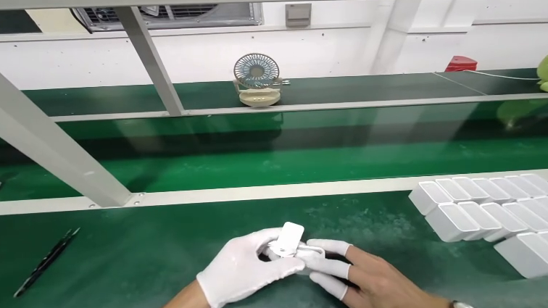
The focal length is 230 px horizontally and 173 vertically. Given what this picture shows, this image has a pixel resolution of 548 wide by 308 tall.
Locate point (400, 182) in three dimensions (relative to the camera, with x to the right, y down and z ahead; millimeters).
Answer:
(246, 73, 442)

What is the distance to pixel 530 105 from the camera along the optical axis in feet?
3.192

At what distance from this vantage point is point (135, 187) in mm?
502

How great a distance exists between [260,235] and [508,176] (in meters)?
0.487

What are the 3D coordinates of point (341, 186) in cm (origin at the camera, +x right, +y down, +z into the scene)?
(12.9, 8.1, 43.8)

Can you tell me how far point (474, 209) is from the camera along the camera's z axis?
36.5 cm

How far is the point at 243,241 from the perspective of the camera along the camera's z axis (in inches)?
12.24

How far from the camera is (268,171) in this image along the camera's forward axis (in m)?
0.546

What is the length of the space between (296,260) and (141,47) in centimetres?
71.8

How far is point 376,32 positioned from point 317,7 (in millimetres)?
588

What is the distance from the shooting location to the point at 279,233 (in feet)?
1.073

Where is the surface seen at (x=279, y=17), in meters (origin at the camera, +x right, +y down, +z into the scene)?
(0.045, -1.493, 1.793)

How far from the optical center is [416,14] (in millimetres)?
1481

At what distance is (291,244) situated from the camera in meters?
0.309

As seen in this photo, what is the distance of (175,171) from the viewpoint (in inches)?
21.37
